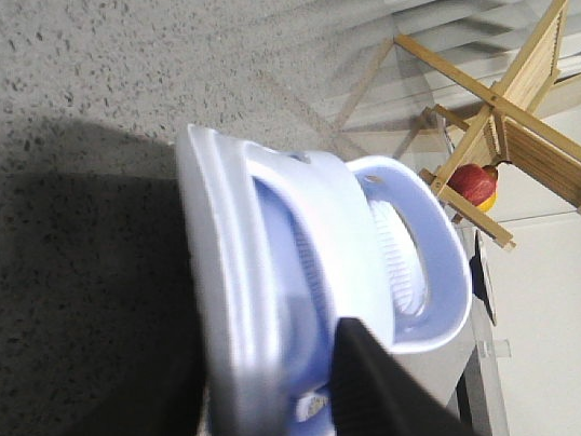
Judging by eye, point (x=289, y=24) is 40 centimetres from the camera.
The camera sees point (x=84, y=346) at a depth of 17 centimetres.
Judging by eye, point (x=57, y=176) is 17 centimetres from the camera.
Between point (x=352, y=91) and point (x=83, y=106), the one that lies farther from the camera is point (x=352, y=91).
The distance from the camera to point (x=52, y=296) is 16 centimetres.
